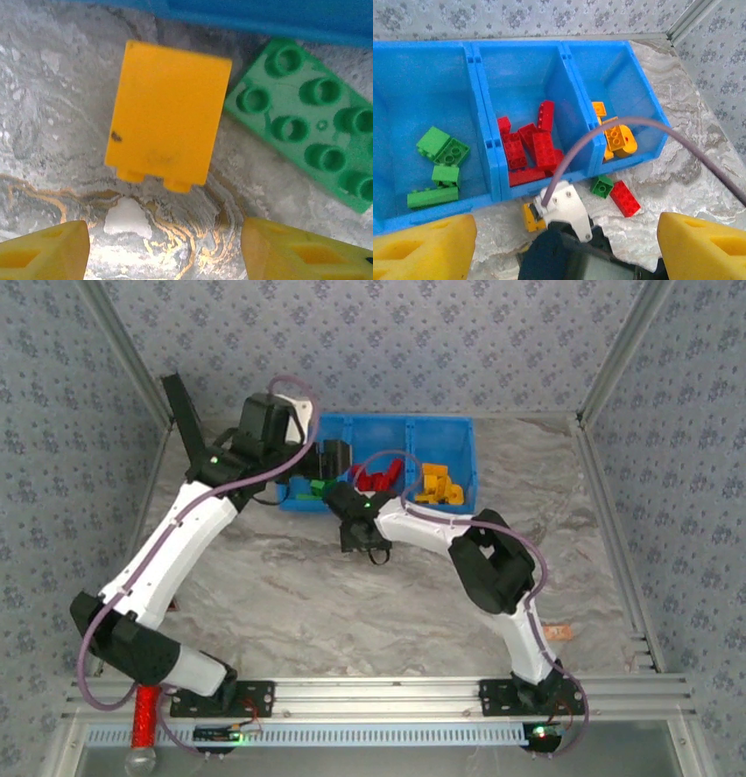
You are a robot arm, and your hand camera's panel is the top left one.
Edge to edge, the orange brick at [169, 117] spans 3 centimeters.
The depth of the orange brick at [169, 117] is 8 centimeters.
